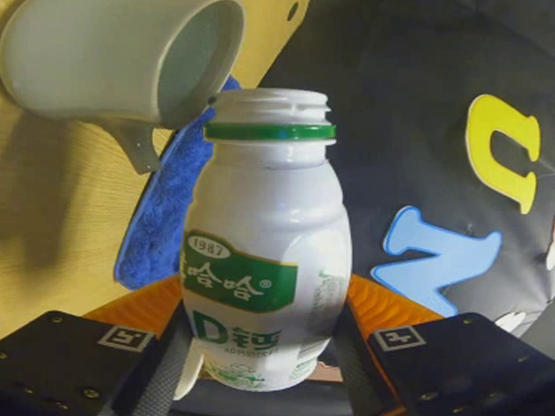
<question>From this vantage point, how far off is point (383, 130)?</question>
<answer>53.8 centimetres</answer>
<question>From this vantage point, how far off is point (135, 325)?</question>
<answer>8.5 centimetres</answer>
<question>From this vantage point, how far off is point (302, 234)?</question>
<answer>8.1 centimetres</answer>
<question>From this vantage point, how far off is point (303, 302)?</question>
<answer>8.9 centimetres</answer>
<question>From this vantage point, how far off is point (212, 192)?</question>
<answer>8.3 centimetres</answer>
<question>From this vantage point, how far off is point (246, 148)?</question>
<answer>7.8 centimetres</answer>
